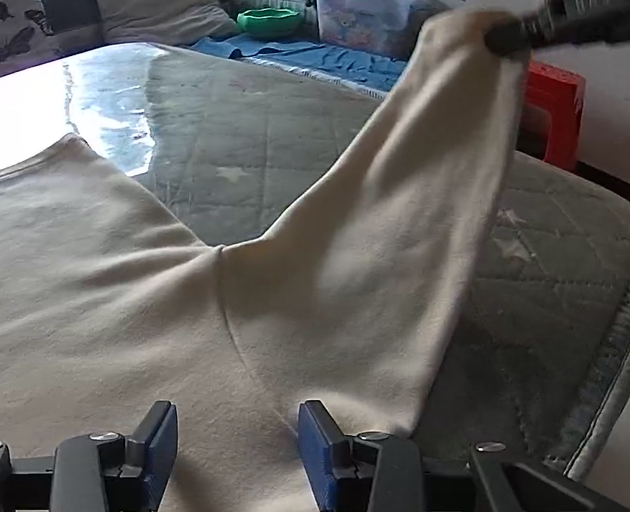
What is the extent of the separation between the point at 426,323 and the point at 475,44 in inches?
5.54

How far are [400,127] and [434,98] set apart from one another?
2.2cm

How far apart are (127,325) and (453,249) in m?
0.142

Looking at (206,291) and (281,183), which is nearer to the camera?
(206,291)

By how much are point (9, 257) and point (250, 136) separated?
0.213 meters

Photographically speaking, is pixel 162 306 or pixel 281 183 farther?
pixel 281 183

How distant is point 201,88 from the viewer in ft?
1.652

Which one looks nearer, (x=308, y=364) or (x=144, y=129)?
(x=308, y=364)

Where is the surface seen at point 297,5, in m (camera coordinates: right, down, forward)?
(-0.049, -1.110, 2.187)

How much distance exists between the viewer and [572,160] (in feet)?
5.588

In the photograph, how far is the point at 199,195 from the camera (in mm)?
318

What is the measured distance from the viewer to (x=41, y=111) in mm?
445

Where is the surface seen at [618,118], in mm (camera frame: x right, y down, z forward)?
(1151, -519, 1722)

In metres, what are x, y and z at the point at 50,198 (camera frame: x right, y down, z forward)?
(-0.159, -0.037, 0.295)

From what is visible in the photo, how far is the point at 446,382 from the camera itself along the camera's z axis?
20.4 centimetres

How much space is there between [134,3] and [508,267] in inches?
87.97

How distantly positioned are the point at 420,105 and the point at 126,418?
7.47 inches

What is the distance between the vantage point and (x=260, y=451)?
16.2 centimetres

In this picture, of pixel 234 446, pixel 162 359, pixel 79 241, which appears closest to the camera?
pixel 234 446

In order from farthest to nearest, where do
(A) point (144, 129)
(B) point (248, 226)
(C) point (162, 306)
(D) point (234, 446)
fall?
(A) point (144, 129) → (B) point (248, 226) → (C) point (162, 306) → (D) point (234, 446)

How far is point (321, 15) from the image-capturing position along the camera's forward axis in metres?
2.066

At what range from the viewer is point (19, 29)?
1.668 m

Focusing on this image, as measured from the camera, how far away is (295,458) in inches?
6.37
